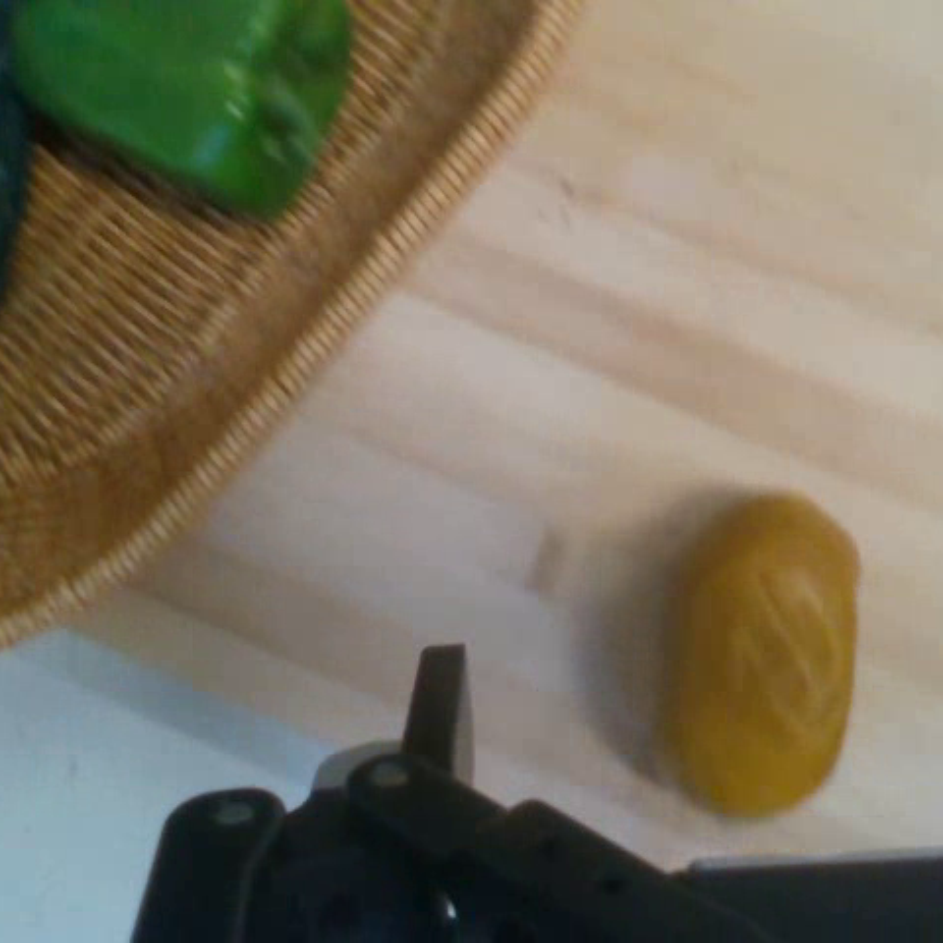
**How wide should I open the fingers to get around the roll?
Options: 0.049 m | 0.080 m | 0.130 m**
0.049 m

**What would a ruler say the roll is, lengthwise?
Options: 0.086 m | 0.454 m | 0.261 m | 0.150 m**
0.086 m

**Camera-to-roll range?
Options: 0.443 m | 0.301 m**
0.301 m

